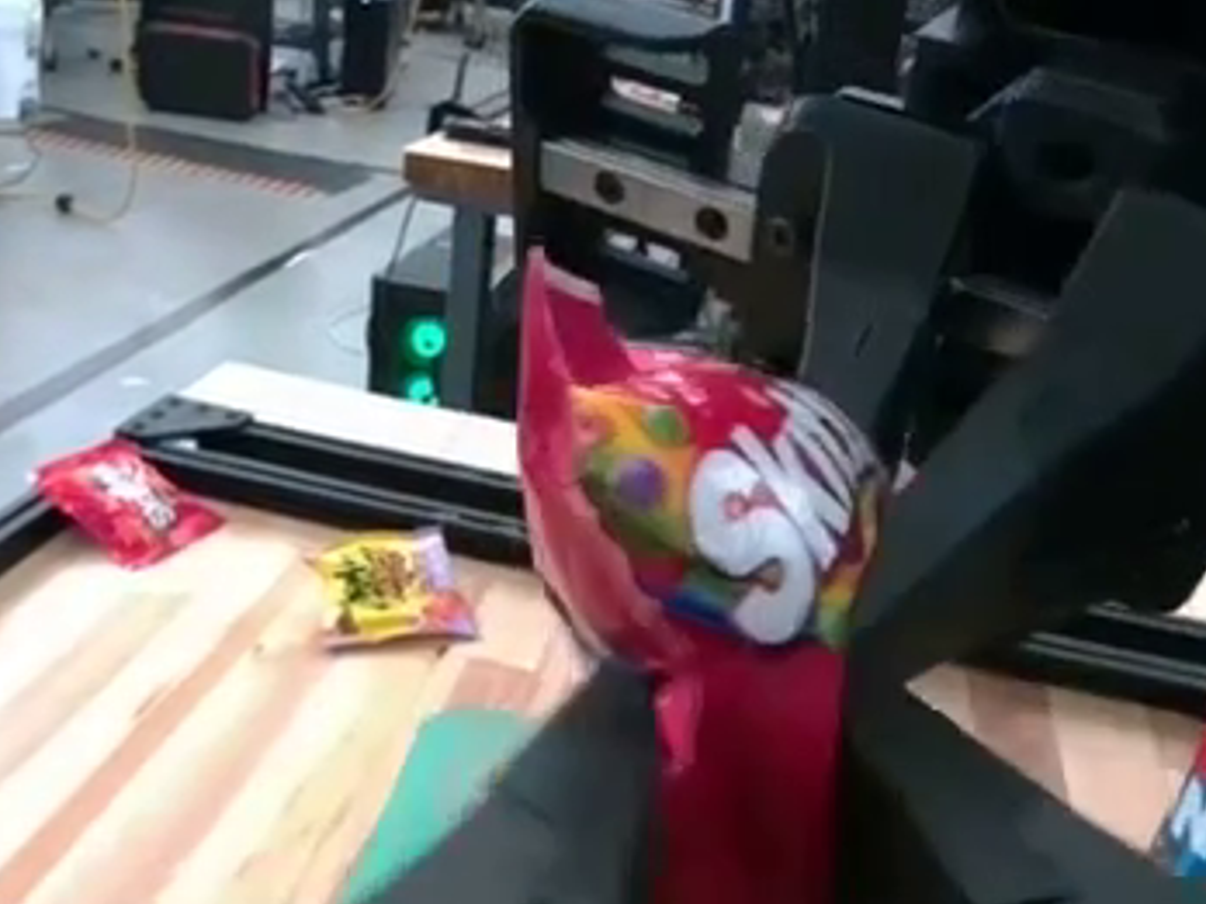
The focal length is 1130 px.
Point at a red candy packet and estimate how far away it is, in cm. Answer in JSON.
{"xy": [98, 483], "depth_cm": 61.9}
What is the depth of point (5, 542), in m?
0.57
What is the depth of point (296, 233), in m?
4.11
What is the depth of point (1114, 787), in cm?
54.4
